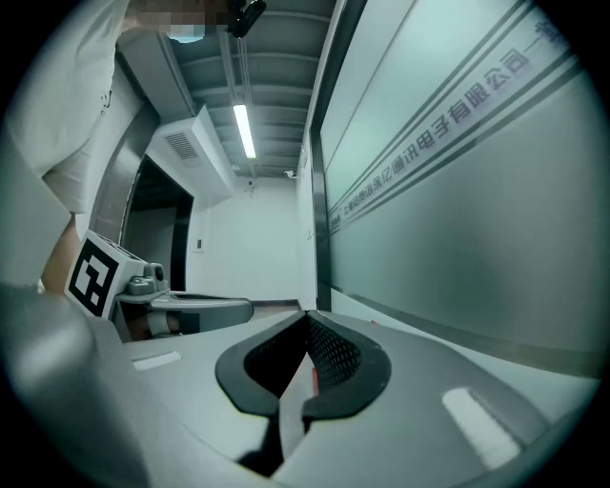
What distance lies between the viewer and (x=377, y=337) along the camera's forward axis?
0.060 m

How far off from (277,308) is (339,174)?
9.732 feet

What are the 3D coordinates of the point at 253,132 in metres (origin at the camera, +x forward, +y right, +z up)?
(2.126, -0.956, 1.961)

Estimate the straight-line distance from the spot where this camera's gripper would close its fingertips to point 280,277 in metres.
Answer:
3.204

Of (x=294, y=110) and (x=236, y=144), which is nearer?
(x=294, y=110)

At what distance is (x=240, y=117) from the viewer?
158.0 cm

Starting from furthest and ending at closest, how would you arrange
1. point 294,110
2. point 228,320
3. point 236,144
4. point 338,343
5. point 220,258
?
point 220,258 > point 236,144 > point 294,110 > point 228,320 > point 338,343

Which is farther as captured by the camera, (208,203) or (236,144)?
(208,203)

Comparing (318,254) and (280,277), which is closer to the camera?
(318,254)

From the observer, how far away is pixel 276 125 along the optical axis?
2.045 meters

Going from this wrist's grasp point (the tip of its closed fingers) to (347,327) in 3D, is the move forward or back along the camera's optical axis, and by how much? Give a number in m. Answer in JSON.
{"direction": "back", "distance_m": 0.029}

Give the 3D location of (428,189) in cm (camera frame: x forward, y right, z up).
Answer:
(30.8, 33.4, 14.1)

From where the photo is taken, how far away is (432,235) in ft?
1.011

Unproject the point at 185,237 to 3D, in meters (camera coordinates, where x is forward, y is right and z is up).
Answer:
(2.797, -2.860, 0.067)

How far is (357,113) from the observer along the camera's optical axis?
0.599 m

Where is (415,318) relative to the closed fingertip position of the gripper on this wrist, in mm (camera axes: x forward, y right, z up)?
(239, 343, -189)

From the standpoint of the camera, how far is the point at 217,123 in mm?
1781

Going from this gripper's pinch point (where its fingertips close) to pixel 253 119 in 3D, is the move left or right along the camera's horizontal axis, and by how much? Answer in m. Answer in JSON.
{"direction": "left", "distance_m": 0.873}

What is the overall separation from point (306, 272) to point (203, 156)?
2487 millimetres

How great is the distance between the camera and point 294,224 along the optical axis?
340.7cm

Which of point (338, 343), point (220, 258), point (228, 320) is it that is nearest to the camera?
point (338, 343)

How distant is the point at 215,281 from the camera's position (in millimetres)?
2910

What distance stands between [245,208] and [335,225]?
2.934 metres

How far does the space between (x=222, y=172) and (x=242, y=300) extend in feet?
10.758

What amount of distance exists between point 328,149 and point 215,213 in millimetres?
3173

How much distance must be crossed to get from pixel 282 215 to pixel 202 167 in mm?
1998

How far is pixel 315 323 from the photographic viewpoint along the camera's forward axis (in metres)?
0.094
